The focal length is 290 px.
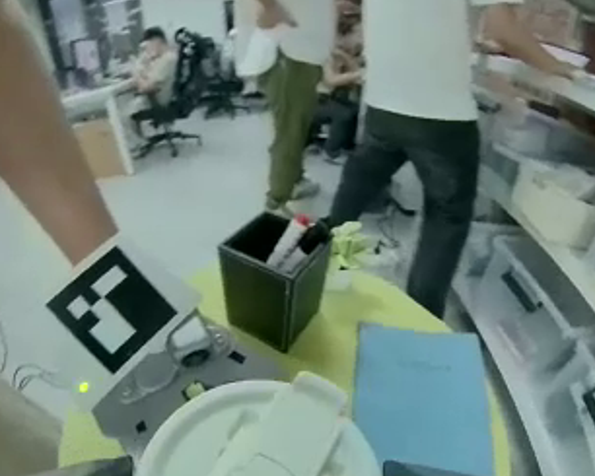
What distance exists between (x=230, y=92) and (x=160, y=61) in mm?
1778

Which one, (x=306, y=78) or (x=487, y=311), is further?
(x=306, y=78)

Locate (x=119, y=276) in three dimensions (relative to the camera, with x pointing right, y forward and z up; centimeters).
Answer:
(-9.5, 14.2, -1.7)

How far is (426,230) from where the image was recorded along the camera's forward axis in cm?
101.4

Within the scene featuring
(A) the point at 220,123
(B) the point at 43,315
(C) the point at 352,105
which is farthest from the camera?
(A) the point at 220,123

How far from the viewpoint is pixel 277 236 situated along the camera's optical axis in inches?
13.53

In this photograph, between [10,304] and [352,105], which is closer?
[10,304]

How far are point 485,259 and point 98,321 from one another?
133.1 centimetres

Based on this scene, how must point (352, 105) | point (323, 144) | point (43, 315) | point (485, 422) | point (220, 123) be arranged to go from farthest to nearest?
point (220, 123) > point (323, 144) > point (352, 105) > point (485, 422) > point (43, 315)

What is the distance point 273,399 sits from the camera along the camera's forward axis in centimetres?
9.0

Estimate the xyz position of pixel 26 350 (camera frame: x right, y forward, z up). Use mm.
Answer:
(-1328, 1010, -468)

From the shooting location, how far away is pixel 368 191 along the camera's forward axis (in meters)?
1.26

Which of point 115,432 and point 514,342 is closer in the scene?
point 115,432

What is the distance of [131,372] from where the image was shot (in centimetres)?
13.5

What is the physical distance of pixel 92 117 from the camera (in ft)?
7.83

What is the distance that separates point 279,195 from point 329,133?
1224 millimetres

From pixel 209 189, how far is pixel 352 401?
7.134ft

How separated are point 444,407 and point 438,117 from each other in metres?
0.82

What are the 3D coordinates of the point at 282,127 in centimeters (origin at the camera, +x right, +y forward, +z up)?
(-6.0, 140.8, 52.0)

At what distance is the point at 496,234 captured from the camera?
105.1 cm

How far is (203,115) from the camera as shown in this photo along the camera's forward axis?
13.975ft

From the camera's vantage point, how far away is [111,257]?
14.3 cm

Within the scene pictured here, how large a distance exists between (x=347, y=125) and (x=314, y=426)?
263.1 centimetres
